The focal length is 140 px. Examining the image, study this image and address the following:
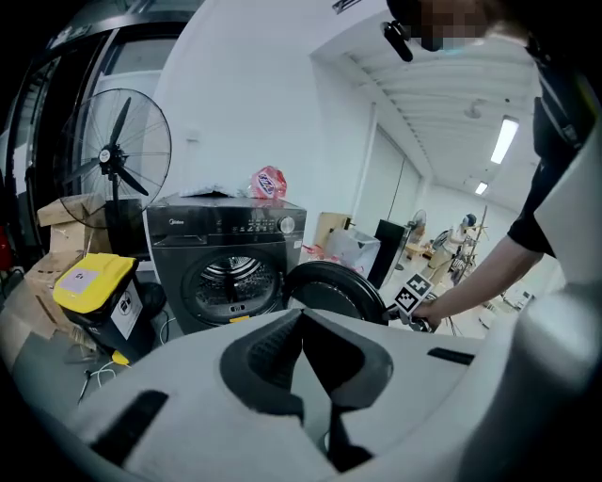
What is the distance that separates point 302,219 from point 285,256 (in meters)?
0.178

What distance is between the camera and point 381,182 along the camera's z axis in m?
2.391

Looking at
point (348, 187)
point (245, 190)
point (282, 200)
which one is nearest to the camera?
point (245, 190)

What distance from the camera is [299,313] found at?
99 mm

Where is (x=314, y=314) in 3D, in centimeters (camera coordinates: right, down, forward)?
(1.0, 5.4, 9.4)

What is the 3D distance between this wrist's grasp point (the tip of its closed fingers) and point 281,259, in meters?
0.516

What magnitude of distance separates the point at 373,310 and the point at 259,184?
75.6 centimetres

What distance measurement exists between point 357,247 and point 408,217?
3907 millimetres

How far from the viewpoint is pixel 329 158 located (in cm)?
144.2

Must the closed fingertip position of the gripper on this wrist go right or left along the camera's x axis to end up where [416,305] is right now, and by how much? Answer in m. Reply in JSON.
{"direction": "right", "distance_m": 0.272}

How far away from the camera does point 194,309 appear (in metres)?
0.498

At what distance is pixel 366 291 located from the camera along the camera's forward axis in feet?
1.346

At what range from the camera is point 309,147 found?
126.8 cm

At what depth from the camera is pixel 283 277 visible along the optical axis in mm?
671

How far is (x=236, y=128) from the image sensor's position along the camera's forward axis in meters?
0.880

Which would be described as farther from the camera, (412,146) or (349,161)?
(412,146)

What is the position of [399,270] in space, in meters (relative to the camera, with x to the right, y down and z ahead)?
(2.087, 0.654, 2.616)

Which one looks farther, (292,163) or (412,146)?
(412,146)

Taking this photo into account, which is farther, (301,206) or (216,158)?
(301,206)

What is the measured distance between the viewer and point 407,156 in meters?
2.593

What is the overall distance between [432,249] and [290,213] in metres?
4.809

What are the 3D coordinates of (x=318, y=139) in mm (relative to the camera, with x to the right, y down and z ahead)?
(183, -1031, 1278)

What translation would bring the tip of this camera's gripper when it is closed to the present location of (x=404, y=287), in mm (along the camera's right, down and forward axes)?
(254, 67, 190)

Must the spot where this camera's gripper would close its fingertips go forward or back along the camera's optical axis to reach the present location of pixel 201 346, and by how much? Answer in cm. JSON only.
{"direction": "back", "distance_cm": 5.8}

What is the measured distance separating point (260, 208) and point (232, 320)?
0.570 meters

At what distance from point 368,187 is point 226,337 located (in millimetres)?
2634

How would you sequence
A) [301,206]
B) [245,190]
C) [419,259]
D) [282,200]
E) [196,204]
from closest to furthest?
[196,204] < [245,190] < [282,200] < [301,206] < [419,259]
